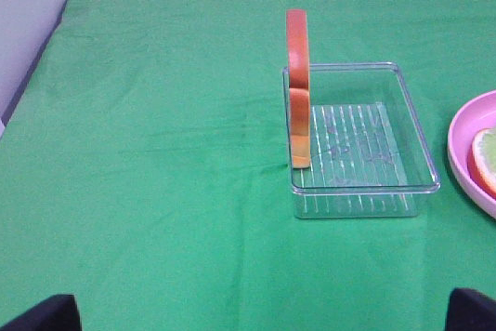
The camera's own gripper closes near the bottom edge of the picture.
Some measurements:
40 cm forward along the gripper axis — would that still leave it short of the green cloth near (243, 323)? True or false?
false
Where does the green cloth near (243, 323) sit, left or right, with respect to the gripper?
left
